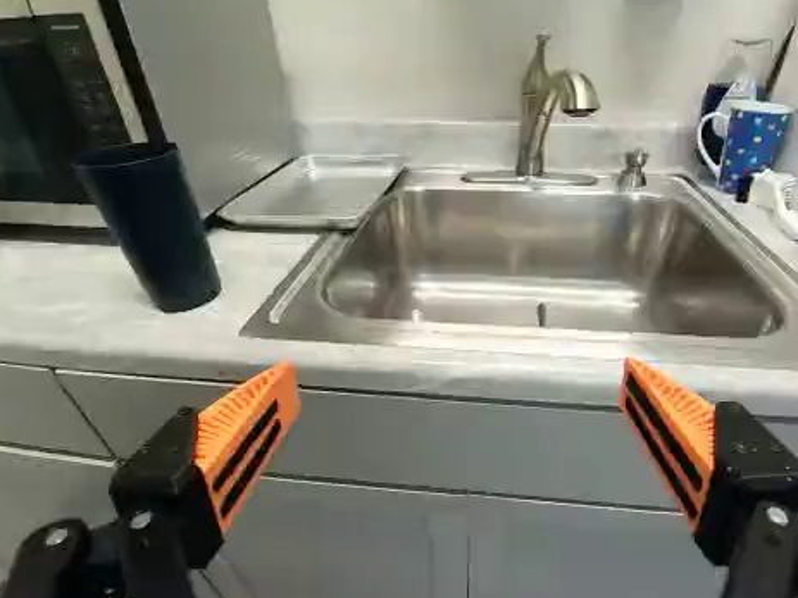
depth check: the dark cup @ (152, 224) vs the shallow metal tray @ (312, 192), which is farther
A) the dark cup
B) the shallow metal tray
B

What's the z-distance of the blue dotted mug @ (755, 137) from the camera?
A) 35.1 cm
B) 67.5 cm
B

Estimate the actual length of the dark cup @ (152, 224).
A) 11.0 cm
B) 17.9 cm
B

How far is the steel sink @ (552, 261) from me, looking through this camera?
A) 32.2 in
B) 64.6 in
A

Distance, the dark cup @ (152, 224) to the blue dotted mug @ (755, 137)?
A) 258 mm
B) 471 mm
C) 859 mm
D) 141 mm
C

